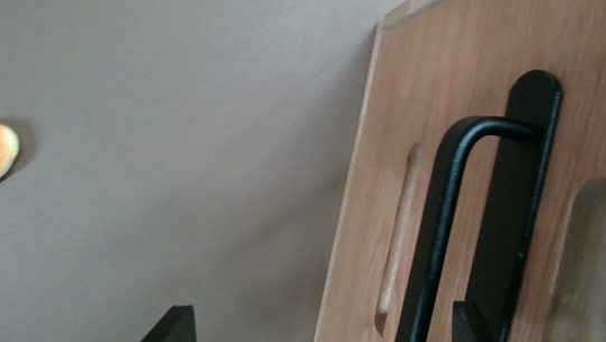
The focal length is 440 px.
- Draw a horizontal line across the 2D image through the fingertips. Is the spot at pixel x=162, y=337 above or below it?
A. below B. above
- A. below
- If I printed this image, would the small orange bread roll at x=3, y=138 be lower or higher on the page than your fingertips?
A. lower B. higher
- B. higher
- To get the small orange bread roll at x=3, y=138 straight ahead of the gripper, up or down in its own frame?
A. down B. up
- B. up
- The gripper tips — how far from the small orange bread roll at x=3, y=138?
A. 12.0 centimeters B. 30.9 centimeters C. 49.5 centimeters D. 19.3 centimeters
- B. 30.9 centimeters
